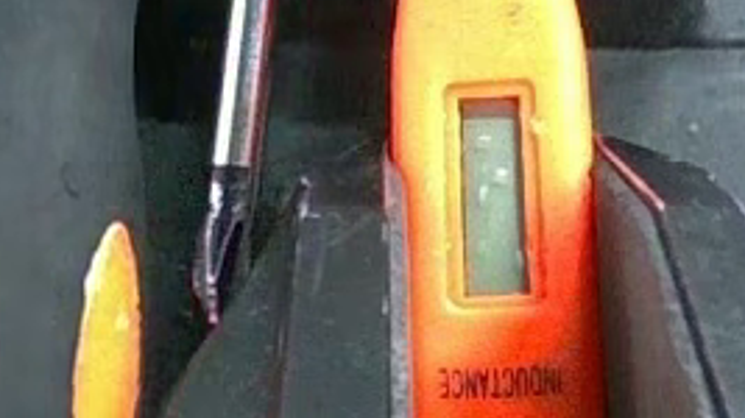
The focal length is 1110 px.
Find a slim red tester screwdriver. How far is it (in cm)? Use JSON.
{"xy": [486, 149], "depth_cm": 8.8}
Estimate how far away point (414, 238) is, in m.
0.087
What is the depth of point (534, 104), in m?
0.089
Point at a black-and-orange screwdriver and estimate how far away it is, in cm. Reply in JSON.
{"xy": [15, 399], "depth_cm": 9.1}
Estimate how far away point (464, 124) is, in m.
0.089
